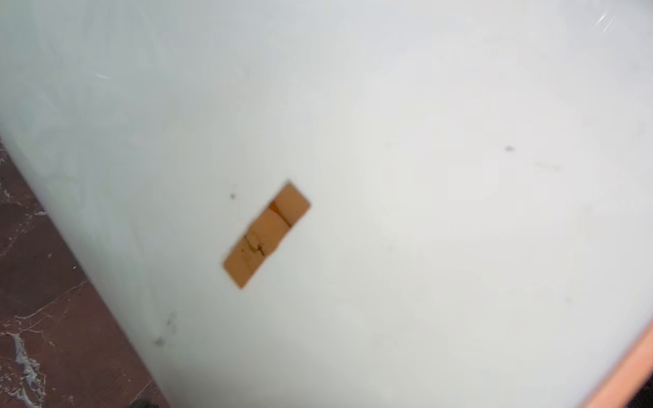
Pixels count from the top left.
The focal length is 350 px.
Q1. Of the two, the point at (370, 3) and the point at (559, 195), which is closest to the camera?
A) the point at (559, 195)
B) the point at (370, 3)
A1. A

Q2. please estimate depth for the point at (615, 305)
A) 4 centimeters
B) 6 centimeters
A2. B

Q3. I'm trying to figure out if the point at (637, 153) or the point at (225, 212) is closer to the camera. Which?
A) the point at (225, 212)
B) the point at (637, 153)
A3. B

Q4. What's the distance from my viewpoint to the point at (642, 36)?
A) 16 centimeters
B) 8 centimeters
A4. B

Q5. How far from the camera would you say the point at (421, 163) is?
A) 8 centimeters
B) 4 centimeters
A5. A

